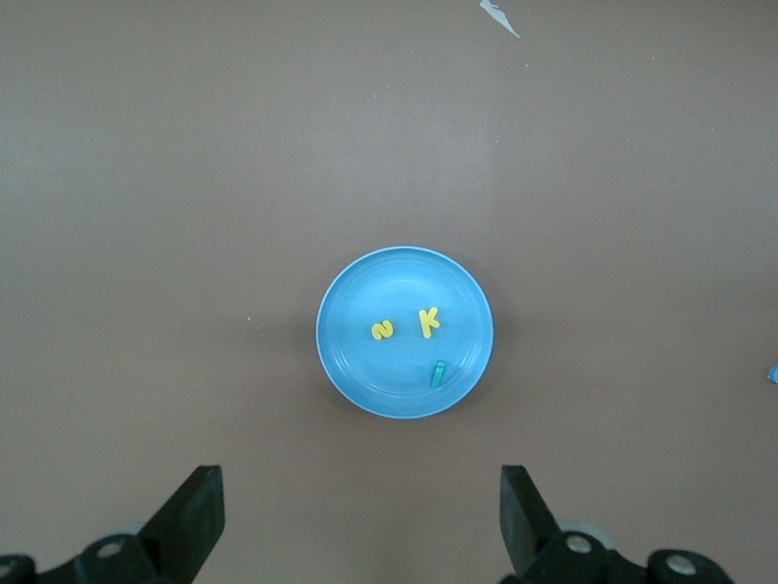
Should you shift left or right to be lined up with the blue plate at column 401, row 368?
right
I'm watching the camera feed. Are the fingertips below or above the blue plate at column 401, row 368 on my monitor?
below
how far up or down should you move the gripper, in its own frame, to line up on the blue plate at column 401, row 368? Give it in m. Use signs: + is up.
-0.055
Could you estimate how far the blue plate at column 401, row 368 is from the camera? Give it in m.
0.554
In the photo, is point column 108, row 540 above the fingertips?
no
